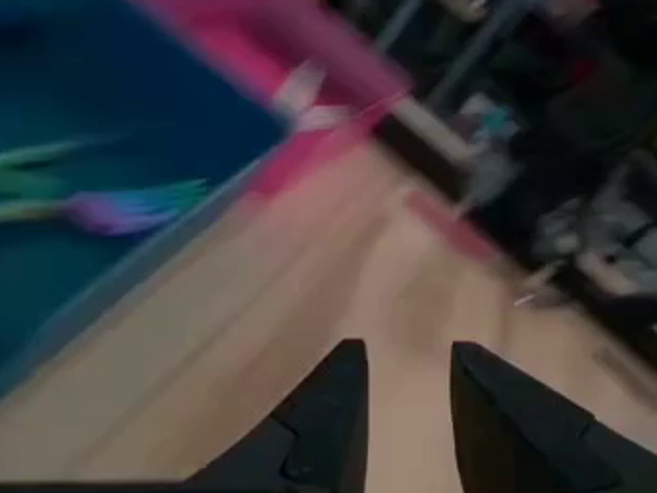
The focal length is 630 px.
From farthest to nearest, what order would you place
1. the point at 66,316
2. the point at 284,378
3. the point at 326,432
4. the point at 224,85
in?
the point at 224,85, the point at 284,378, the point at 66,316, the point at 326,432

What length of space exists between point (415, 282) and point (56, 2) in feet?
1.009

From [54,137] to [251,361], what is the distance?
170 millimetres

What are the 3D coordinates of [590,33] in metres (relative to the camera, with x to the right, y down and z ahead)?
(0.205, -0.166, 0.480)

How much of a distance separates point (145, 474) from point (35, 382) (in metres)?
0.057

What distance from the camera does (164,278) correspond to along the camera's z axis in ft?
1.096

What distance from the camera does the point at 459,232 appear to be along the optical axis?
0.594m

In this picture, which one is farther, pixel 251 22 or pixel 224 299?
pixel 251 22

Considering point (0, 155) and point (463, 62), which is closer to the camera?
point (0, 155)

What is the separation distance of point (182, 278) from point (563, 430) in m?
0.292

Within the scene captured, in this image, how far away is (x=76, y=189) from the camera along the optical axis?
0.340 metres

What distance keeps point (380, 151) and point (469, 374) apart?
21.93 inches

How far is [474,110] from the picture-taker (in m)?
2.498

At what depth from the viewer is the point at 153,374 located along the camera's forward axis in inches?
11.24

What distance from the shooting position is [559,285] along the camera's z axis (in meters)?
0.626

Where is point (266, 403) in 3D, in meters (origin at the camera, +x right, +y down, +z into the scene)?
(-0.030, 0.078, 0.310)

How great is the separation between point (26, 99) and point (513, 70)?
3.254 metres

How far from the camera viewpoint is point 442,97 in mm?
2486

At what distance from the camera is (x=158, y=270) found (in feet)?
1.102

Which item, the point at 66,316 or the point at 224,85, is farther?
the point at 224,85

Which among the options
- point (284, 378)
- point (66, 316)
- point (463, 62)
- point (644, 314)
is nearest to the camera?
point (66, 316)

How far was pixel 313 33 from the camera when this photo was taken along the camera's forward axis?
0.635 metres

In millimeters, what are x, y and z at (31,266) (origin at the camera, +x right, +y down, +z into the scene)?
(-135, 9, 291)
